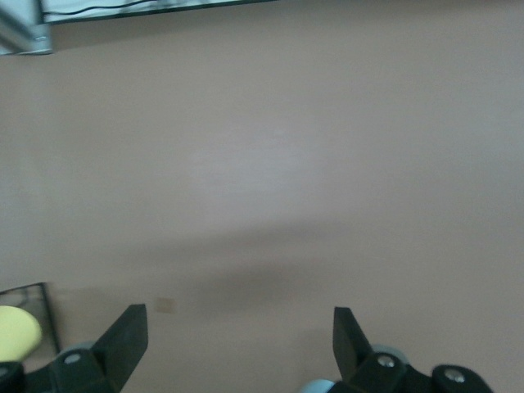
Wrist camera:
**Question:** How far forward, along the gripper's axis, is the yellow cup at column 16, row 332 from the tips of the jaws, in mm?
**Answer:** 259 mm

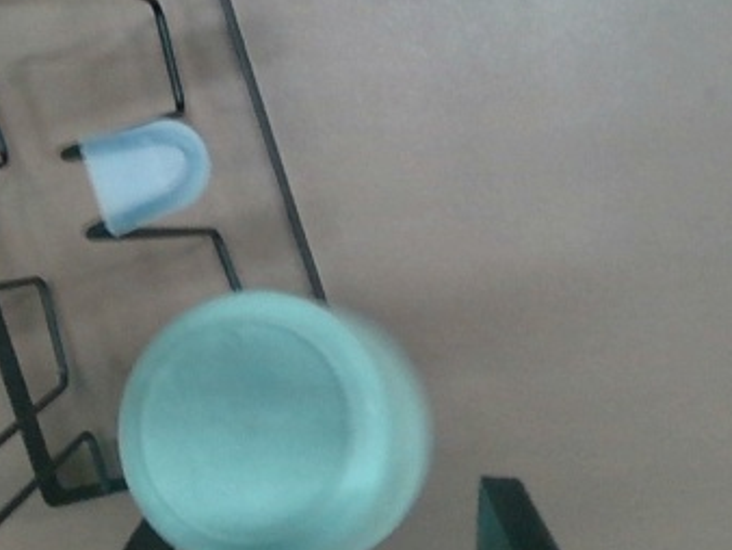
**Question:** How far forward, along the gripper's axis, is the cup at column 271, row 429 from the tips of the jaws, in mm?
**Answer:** 54 mm

